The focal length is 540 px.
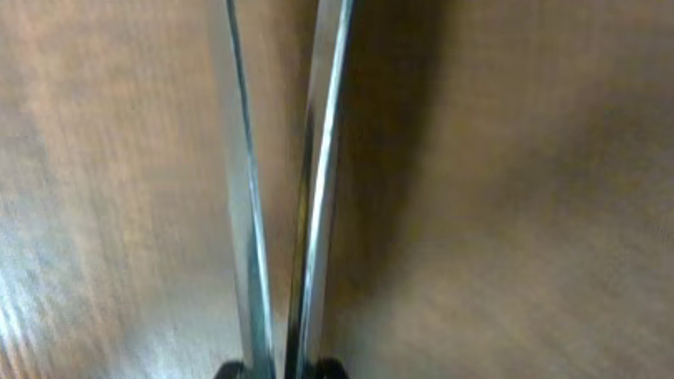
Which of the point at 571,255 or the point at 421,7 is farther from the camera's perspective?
the point at 571,255

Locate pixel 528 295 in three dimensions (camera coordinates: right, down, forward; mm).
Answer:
(36, 20, 106)

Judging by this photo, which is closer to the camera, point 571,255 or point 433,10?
point 433,10

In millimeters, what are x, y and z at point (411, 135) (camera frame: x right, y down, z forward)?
(12, -9, 90)

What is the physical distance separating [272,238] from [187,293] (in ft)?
0.066

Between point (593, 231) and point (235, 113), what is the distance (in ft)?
0.219

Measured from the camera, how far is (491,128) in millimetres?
91

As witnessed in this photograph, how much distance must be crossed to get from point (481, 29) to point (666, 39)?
0.028 meters

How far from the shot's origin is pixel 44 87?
0.082 m

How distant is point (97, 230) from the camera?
0.093m

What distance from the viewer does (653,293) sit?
108 mm

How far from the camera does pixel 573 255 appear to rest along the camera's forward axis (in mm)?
103

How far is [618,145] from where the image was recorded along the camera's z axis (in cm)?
9.4

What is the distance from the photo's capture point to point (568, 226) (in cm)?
10.0

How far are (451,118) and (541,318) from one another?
4.6 cm

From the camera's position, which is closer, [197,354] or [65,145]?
[65,145]

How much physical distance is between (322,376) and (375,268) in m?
0.024

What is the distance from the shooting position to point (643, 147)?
9.4 centimetres

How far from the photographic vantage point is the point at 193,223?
0.094 m

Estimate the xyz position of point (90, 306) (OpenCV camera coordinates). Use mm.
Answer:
(-48, 23, 100)

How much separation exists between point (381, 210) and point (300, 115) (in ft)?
0.074
